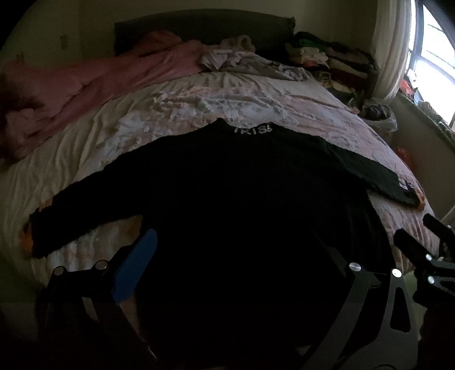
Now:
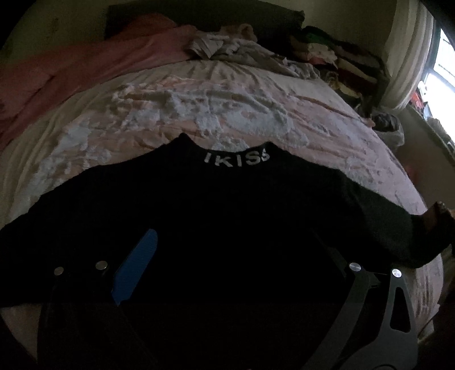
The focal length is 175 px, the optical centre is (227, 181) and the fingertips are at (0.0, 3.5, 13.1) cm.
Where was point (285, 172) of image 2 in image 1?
[282, 136]
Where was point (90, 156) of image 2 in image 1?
[157, 132]
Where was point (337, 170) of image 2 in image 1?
[318, 136]
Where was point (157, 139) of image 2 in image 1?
[201, 123]
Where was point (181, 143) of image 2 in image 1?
[219, 123]
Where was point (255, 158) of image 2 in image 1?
[263, 130]
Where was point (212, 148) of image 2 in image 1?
[237, 126]
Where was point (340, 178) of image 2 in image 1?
[320, 141]
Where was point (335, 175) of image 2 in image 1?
[316, 139]
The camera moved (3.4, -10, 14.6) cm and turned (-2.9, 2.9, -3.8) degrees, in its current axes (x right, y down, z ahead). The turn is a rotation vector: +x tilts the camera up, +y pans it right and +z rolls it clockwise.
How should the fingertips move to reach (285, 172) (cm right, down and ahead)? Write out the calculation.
In image 1: (282, 136)
Lens distortion: too large to triangulate
Depth ≈ 22.9 cm
Right of the camera ≈ 7.9 cm
Down from the camera ≈ -1.2 cm
Offset = (right, down, depth) − fingertips = (7.9, -1.2, 22.9) − (0.0, 3.5, 13.1) = (7.9, -4.7, 9.8) cm
Is that point where the fingertips would close? no
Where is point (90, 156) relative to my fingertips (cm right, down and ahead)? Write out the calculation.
In image 1: (157, 132)
Lens distortion: too large to triangulate
Depth ≈ 19.9 cm
Right of the camera ≈ -20.2 cm
Down from the camera ≈ -3.7 cm
Offset = (right, down, depth) − fingertips = (-20.2, -3.7, 19.9) − (0.0, 3.5, 13.1) = (-20.2, -7.2, 6.8) cm
Is that point where the fingertips would close? no
